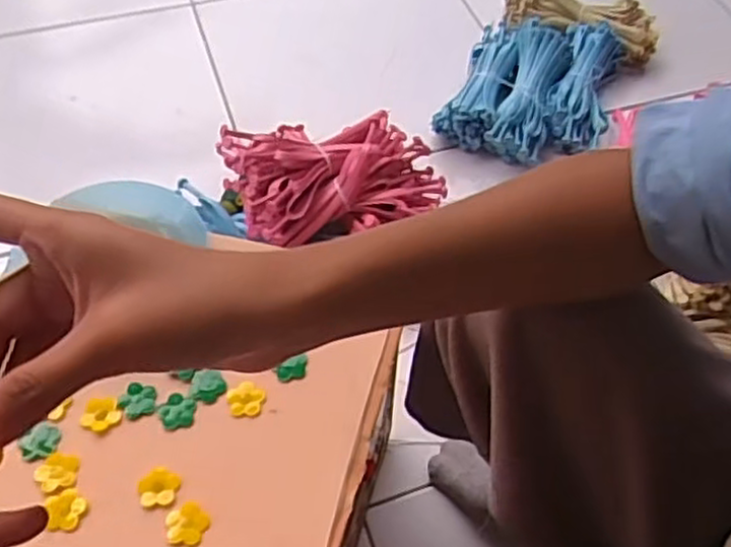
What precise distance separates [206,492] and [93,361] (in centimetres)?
23.9

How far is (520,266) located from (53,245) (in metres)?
0.18

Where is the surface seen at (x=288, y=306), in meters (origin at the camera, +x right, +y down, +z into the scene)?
(-0.026, 0.011, 0.257)

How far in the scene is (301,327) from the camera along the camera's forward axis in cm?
26.6

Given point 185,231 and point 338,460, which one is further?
point 185,231

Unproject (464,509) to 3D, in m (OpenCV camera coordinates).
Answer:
(0.091, 0.216, 0.675)

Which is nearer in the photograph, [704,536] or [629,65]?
[704,536]

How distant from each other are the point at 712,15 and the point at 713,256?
122.9 centimetres

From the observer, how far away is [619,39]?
3.163ft

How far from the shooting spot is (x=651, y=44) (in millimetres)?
972

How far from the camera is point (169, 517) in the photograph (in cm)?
44.1

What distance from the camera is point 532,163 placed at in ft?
2.93

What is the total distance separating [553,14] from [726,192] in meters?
0.78

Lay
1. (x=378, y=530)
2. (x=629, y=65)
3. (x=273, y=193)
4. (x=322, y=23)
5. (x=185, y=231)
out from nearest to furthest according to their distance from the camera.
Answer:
(x=185, y=231) < (x=378, y=530) < (x=273, y=193) < (x=629, y=65) < (x=322, y=23)

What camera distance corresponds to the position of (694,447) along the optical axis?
1.328 feet

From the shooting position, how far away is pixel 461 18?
3.712ft

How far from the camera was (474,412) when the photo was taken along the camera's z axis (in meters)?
0.42

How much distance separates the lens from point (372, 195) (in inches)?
31.79

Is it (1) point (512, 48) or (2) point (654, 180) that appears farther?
(1) point (512, 48)

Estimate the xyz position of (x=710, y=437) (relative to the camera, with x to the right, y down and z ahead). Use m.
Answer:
(0.191, 0.091, 0.402)

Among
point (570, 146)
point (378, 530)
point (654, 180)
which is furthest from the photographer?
point (570, 146)

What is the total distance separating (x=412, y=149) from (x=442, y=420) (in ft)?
1.09

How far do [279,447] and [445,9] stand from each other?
85.5 centimetres
